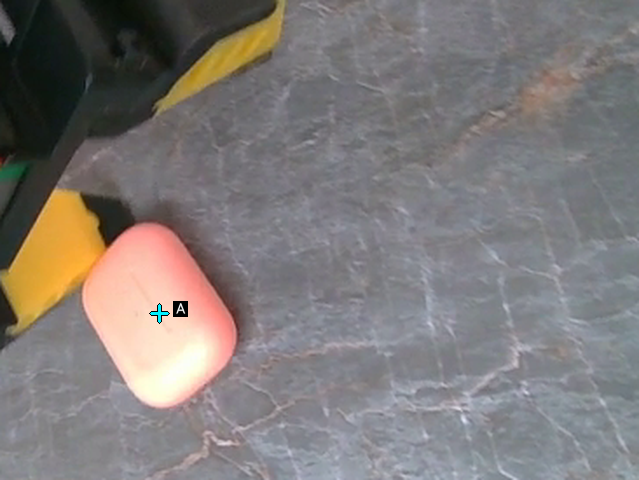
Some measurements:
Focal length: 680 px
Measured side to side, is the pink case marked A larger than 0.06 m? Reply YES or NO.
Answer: NO
